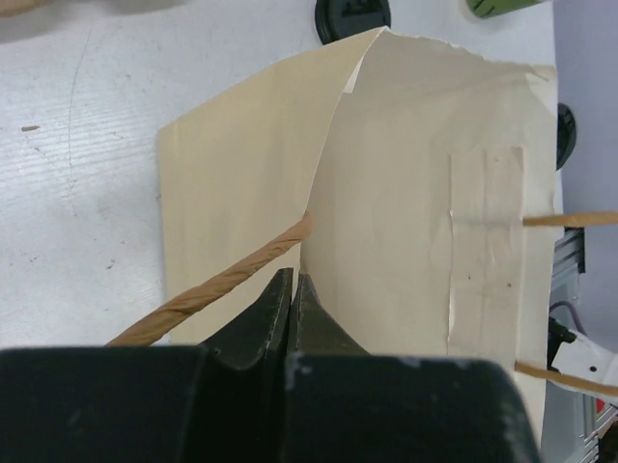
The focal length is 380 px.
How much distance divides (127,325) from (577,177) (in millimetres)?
734

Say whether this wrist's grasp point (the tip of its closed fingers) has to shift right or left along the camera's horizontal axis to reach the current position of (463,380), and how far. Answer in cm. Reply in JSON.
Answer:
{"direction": "right", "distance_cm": 1.8}

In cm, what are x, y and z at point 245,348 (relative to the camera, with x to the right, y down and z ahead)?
(-1.2, 2.2, 7.5)

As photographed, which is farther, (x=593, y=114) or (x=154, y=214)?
(x=593, y=114)

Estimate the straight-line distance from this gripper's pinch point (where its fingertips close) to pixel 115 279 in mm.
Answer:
270

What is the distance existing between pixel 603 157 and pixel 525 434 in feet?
2.502

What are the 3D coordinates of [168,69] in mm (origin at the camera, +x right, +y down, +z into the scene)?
(-128, -153, 347)

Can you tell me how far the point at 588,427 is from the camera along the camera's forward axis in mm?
861

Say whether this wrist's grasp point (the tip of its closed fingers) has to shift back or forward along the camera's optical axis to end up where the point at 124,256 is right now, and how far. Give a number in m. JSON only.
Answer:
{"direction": "forward", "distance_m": 0.205}

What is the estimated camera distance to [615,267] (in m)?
0.664

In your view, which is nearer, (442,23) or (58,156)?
(58,156)

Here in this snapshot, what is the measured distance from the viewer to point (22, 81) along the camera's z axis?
300 mm

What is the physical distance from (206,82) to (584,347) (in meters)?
0.501

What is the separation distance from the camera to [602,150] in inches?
24.08

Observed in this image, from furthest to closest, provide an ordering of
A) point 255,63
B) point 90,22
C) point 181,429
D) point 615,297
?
point 615,297 → point 255,63 → point 90,22 → point 181,429

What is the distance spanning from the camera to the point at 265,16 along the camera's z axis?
0.380 m

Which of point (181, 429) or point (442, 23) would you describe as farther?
point (442, 23)

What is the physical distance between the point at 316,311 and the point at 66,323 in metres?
0.332

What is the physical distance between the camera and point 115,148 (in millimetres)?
338

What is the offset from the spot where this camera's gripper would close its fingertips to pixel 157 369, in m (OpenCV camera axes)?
(-0.008, -0.006, -0.117)

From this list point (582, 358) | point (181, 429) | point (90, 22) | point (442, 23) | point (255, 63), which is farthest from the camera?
point (442, 23)

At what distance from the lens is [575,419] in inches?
32.43

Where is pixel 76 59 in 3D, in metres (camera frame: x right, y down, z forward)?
(-0.193, -0.148, 0.314)

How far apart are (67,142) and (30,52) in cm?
7.2

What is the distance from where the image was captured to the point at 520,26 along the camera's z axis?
547 mm

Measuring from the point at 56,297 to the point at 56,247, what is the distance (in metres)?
0.045

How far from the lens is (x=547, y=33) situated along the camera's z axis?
1.896 feet
